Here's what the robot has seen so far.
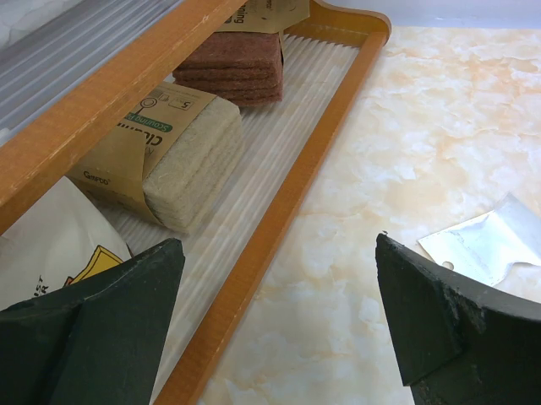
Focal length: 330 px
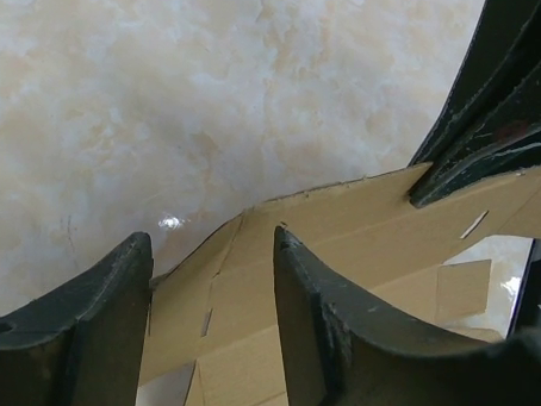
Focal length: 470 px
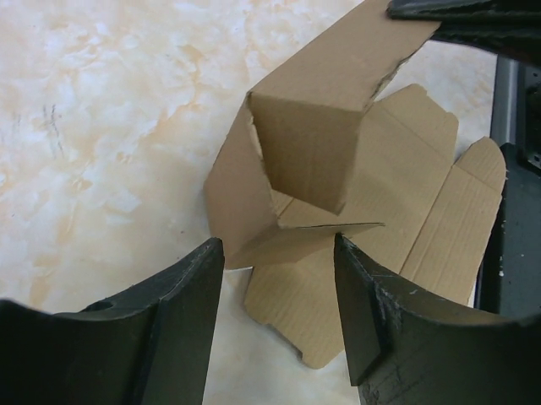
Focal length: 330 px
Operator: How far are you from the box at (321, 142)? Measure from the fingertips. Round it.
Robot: The box at (321, 142) is 5 centimeters away.
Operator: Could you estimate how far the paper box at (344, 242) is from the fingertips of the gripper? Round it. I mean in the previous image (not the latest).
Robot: That's about 8 centimeters.
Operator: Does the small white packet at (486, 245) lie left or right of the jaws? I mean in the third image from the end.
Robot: Looks like right.
